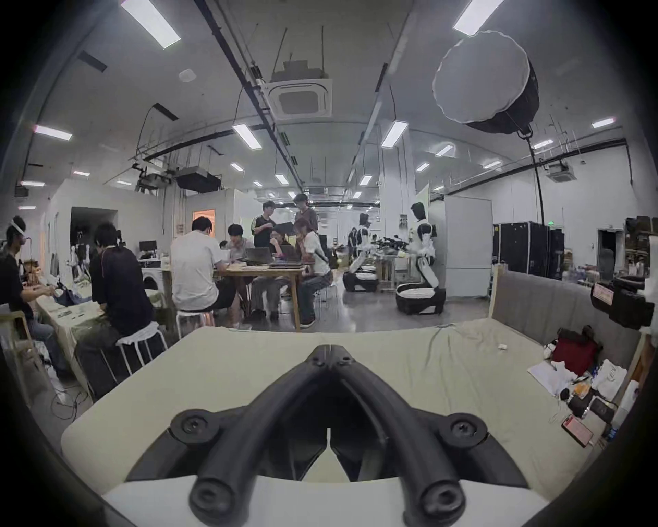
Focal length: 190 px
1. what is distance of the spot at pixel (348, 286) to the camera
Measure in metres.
About 3.80 metres
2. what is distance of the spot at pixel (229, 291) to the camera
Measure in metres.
About 1.68 metres
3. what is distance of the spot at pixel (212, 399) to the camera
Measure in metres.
About 0.49 metres
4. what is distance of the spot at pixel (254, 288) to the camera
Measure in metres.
About 2.44 metres
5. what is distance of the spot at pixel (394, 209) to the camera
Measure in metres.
About 5.72 metres
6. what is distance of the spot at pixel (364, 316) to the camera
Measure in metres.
About 2.58 metres
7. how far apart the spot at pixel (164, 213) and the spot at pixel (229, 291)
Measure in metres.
About 6.74 metres
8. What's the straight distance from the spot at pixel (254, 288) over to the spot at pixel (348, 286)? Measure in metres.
About 1.93 metres
